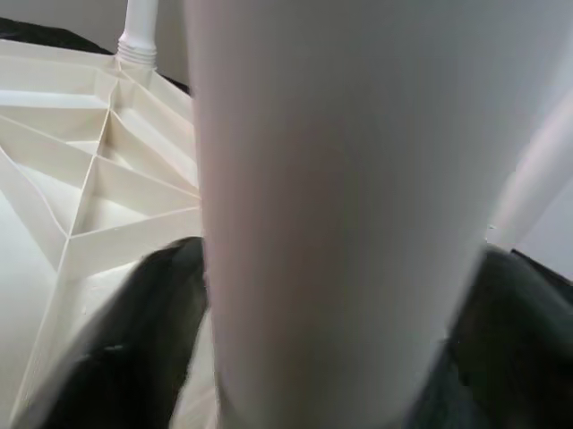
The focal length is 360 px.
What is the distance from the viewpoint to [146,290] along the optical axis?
6.4cm

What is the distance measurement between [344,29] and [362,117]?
0.011 metres

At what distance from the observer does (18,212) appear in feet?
0.689

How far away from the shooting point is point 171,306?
0.211ft

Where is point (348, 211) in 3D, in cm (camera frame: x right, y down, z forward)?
(0.8, 0.0, 5.1)

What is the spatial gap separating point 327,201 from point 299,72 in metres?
0.018

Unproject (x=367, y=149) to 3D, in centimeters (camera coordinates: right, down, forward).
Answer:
(1.0, -0.8, 4.7)

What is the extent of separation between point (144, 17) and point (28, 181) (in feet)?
0.979

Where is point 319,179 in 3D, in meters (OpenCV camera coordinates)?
(0.004, -0.004, 0.050)

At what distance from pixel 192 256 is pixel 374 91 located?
5.1 cm

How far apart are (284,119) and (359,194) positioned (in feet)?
0.048

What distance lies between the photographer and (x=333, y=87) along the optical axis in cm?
4.5

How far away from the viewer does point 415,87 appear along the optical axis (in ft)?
0.152

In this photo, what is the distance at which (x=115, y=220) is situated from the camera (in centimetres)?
24.4

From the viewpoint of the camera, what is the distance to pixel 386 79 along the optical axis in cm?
4.5

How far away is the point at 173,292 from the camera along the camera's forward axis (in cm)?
6.6

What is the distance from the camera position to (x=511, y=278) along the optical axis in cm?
6.8
